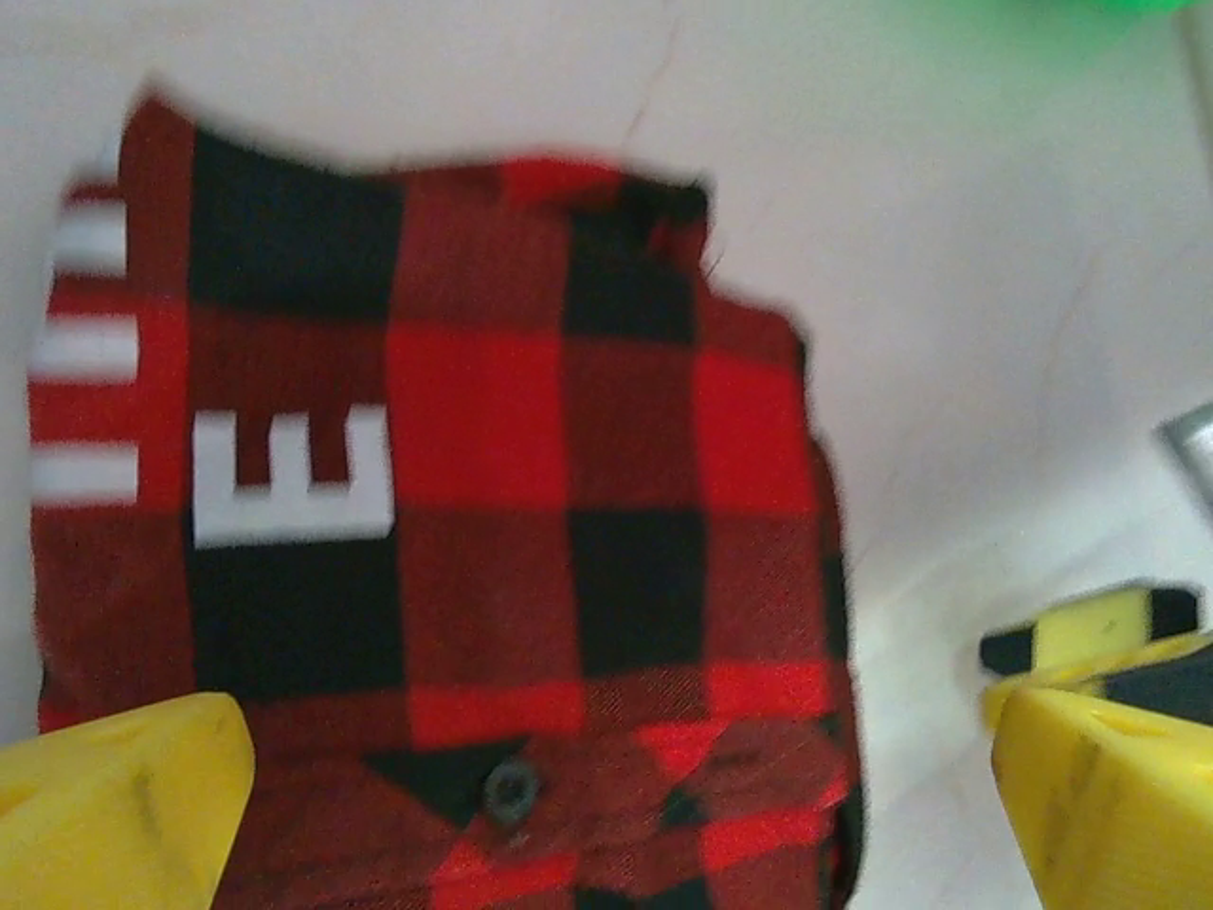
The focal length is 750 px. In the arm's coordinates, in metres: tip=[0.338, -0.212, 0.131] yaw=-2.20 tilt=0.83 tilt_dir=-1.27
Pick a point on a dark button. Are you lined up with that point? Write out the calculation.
Dark button: pixel (512, 787)
Spot straight below the gripper: (429, 681)
Gap right in the image ≈ 0.018 m
Gap up in the image ≈ -0.023 m
Image right, in the arm's axes = (cos(yaw), sin(yaw)) = (cos(-2.20), sin(-2.20)) = (-0.589, -0.808)
Image up, in the arm's axes = (-sin(yaw), cos(yaw)) = (0.808, -0.589)
Move = gap right × image right + gap up × image up = 0.018 × (-0.589, -0.808) + (-0.023) × (0.808, -0.589) = (-0.029, -0.001) m
Goal = tip + move = (0.338, -0.212) + (-0.029, -0.001) = (0.309, -0.213) m
Distance to move = √((-0.029)² + (-0.001)²) = 0.029 m
Lined up (within 0.02 m)? 0.029 ≥ 0.02, so no
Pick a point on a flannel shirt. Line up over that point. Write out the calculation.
Flannel shirt: pixel (423, 463)
Spot straight below the gripper: (429, 681)
Gap right in the image ≈ -0.003 m
Gap up in the image ≈ 0.045 m
Image right, in the arm's axes = (cos(yaw), sin(yaw)) = (cos(-2.20), sin(-2.20)) = (-0.589, -0.808)
Image up, in the arm's axes = (-sin(yaw), cos(yaw)) = (0.808, -0.589)
Move = gap right × image right + gap up × image up = -0.003 × (-0.589, -0.808) + 0.045 × (0.808, -0.589) = (0.038, -0.024) m
Goal = tip + move = (0.338, -0.212) + (0.038, -0.024) = (0.376, -0.236) m
Distance to move = √(0.038² + (-0.024)²) = 0.045 m
Lined up already (within 0.02 m)? 0.045 ≥ 0.02, so no
